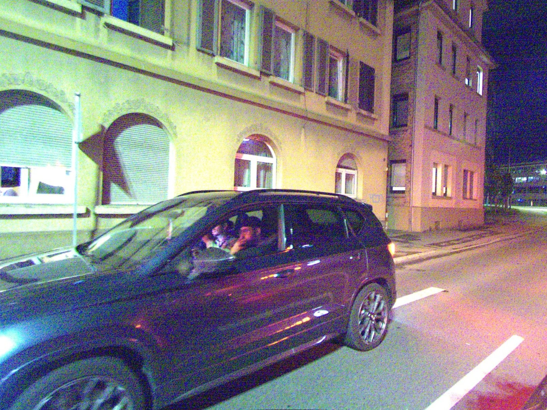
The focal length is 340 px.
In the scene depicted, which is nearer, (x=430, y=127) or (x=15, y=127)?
(x=15, y=127)

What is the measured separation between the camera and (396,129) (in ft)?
53.0

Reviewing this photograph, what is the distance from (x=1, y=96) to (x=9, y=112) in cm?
24

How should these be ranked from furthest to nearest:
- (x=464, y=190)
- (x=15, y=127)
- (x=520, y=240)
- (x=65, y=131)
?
(x=464, y=190), (x=520, y=240), (x=65, y=131), (x=15, y=127)

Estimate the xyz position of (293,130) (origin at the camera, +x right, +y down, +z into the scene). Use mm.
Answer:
(599, -2071, 9742)

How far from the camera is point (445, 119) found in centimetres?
1656

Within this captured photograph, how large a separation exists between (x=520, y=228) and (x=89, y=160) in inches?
813

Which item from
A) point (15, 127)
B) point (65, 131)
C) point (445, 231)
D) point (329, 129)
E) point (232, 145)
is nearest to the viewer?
point (15, 127)

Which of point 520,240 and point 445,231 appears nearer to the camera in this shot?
point 520,240

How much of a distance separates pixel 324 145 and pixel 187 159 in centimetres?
474

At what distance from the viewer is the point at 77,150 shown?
234 inches

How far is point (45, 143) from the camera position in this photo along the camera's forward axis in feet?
20.0

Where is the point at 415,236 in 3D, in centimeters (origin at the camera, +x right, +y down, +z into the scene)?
(563, 122, 1315)

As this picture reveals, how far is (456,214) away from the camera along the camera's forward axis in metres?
17.8

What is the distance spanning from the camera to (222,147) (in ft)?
26.9

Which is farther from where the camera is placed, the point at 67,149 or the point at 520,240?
the point at 520,240

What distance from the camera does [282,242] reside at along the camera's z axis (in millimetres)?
4341

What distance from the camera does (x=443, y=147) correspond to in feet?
54.3

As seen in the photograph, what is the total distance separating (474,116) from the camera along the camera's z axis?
1926 cm

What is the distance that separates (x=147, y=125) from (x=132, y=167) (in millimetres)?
913

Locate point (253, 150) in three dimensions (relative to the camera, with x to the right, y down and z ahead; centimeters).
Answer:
(-55, -147, 953)

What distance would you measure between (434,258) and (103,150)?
27.1 ft

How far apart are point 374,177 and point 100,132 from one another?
934cm
